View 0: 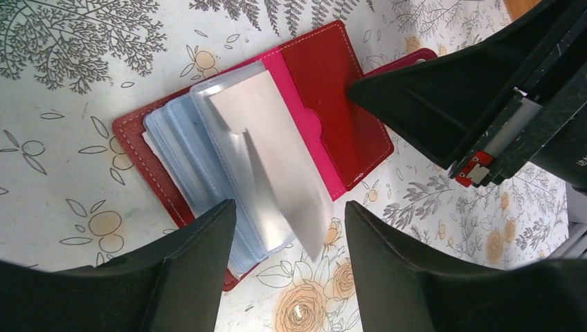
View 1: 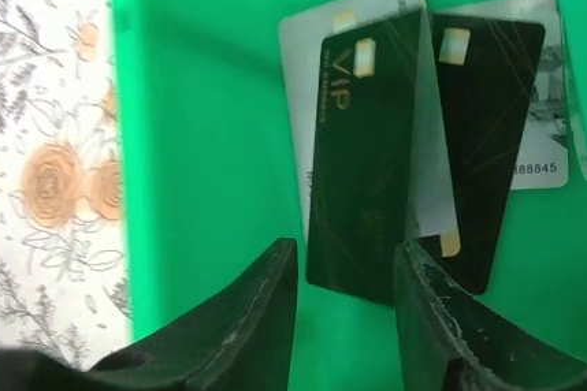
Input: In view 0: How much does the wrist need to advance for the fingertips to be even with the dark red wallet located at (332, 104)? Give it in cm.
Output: 8.0
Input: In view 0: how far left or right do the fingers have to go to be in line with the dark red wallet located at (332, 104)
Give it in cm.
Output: 2.7 right
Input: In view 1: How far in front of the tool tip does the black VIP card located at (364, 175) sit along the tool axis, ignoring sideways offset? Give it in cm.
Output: 3.9
